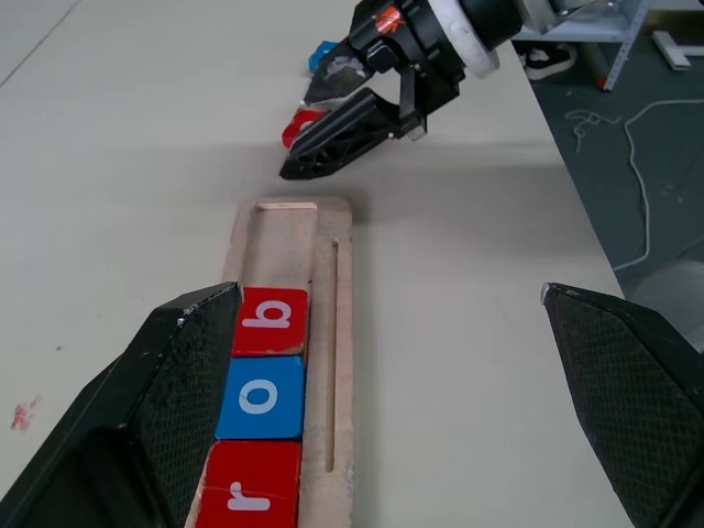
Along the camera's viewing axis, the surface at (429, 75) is 0.205 m out.
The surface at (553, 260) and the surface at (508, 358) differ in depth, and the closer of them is the surface at (508, 358).
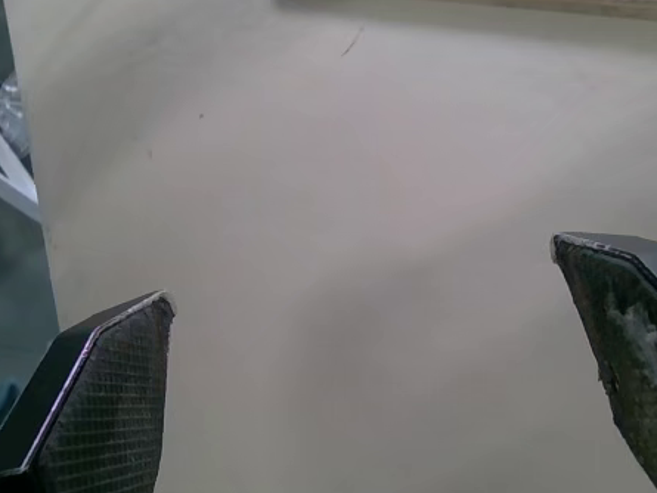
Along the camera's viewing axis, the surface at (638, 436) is 0.080 m out.
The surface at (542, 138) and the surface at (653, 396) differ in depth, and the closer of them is the surface at (653, 396).
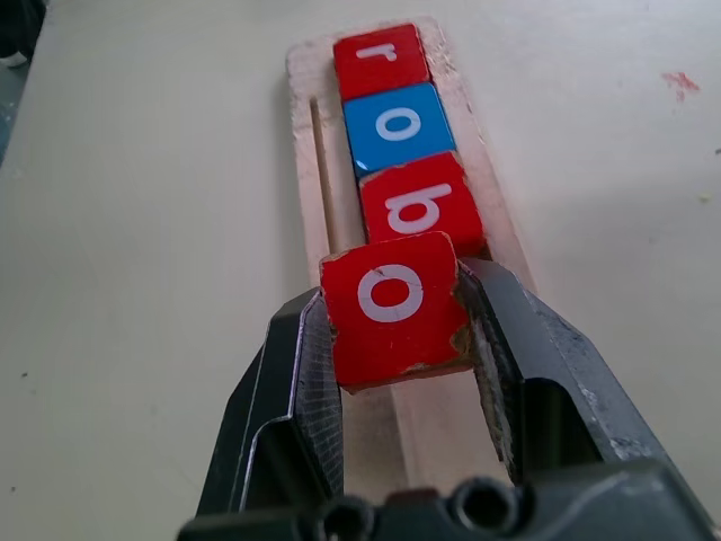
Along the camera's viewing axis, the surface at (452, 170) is 0.130 m out.
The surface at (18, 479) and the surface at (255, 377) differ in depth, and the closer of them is the surface at (255, 377).
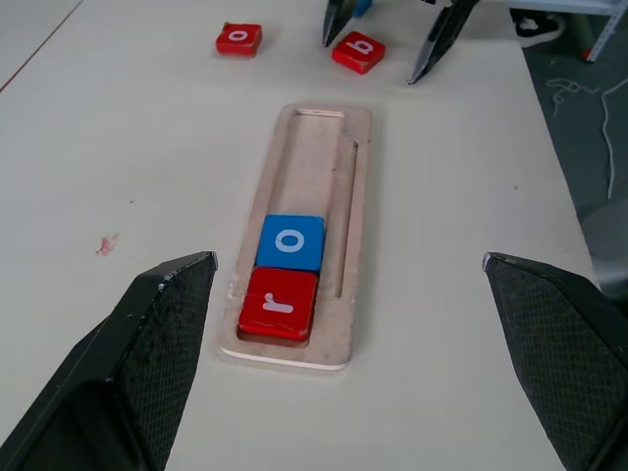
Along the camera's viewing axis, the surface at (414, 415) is 0.154 m out.
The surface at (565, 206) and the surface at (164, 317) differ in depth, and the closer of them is the surface at (164, 317).
